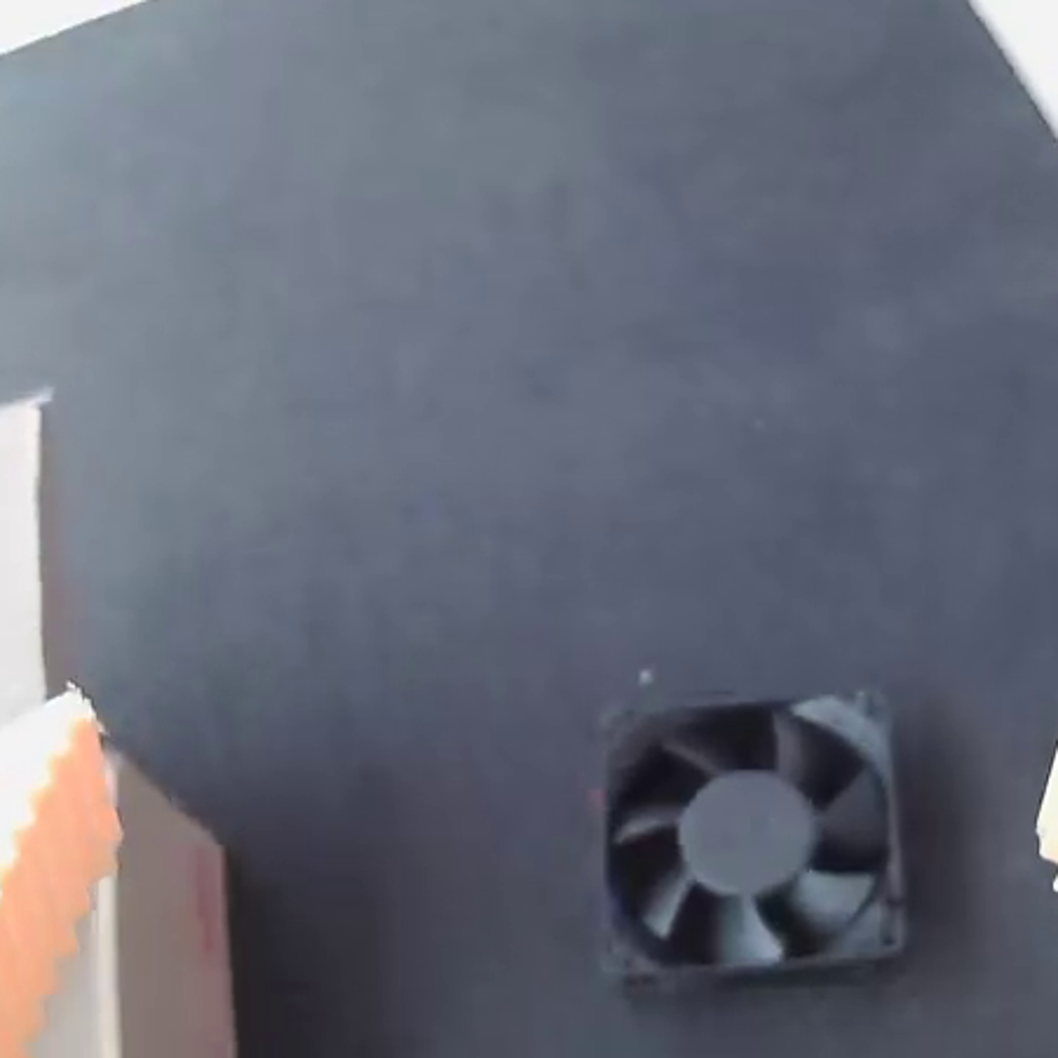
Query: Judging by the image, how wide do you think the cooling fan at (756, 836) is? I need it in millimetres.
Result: 92 mm
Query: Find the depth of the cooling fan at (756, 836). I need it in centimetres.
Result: Close to 38.9 cm.
